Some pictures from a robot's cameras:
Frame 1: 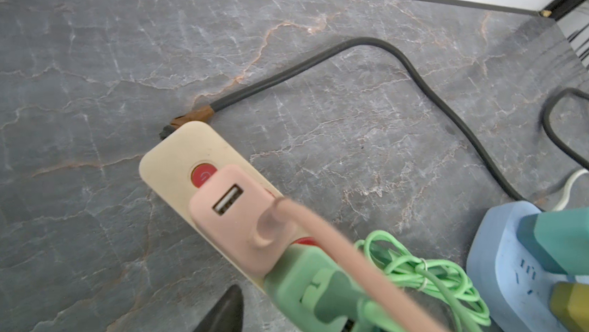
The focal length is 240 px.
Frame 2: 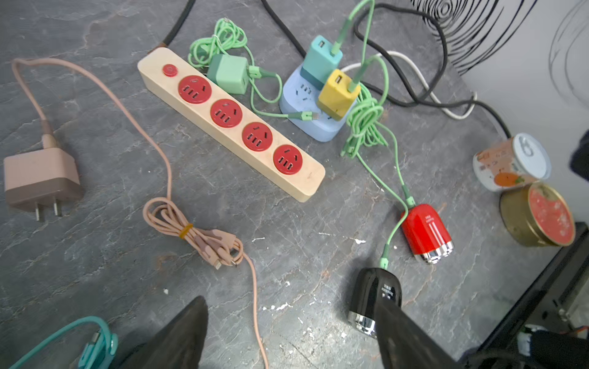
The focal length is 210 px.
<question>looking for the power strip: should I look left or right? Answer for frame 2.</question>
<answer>left</answer>
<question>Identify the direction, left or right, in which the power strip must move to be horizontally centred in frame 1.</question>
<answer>left</answer>
